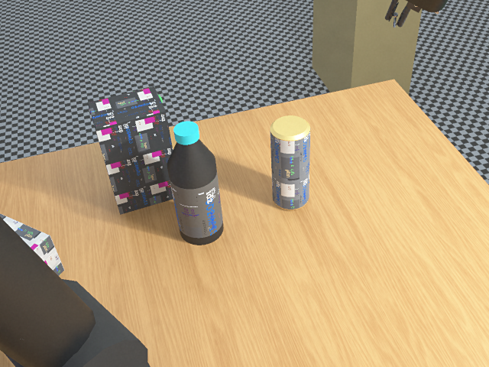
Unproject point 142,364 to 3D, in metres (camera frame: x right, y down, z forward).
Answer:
(-0.098, 0.173, 0.558)

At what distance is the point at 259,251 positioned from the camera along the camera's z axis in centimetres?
78.6

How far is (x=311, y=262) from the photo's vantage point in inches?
30.18

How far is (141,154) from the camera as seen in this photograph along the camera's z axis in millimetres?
799

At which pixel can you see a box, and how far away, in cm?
(134, 147), 78.7 cm

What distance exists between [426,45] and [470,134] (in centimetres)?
64.9

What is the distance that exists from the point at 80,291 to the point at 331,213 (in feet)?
1.279

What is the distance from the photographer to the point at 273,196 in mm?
840

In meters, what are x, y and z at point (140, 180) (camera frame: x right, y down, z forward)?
(-0.146, -0.005, 0.826)

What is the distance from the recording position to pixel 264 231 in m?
0.813

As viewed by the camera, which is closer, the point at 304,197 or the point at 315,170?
the point at 304,197

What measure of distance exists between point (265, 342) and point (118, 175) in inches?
12.06

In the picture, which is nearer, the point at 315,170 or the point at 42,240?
the point at 42,240

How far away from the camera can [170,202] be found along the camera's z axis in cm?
86.6

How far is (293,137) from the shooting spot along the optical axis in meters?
0.750

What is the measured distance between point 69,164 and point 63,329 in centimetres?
51.1

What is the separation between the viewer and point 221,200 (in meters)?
0.863

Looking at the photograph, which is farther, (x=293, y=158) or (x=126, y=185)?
(x=126, y=185)
